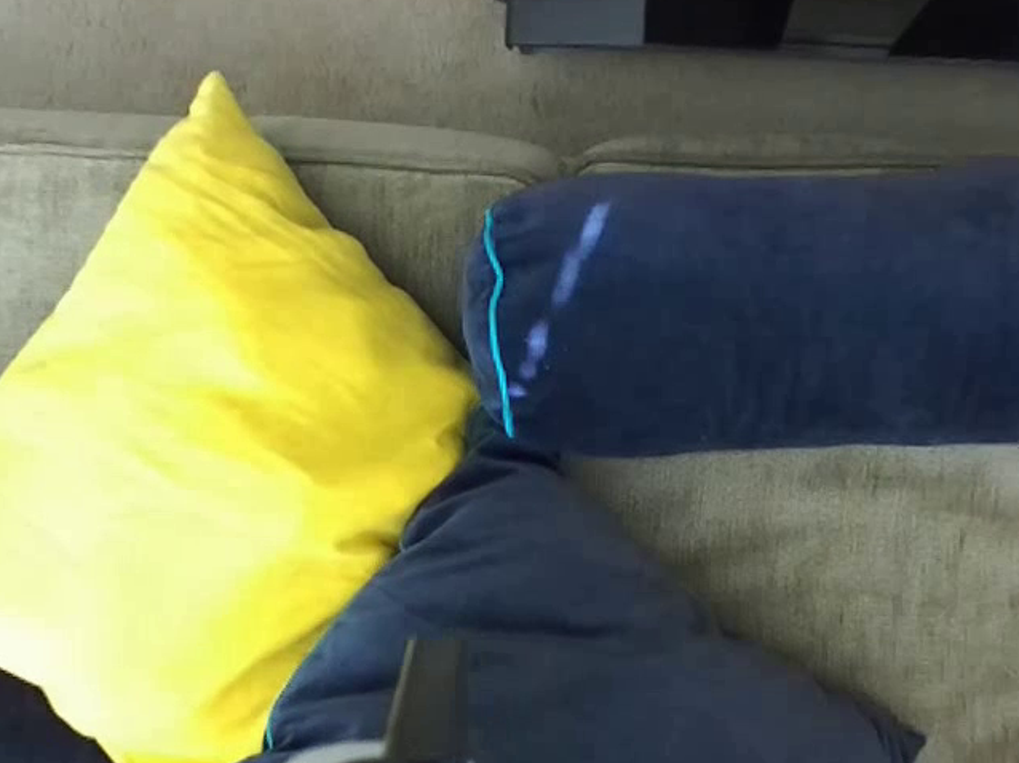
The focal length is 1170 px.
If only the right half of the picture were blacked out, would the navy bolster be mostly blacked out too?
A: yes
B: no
A
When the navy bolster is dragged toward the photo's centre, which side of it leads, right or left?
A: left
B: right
A
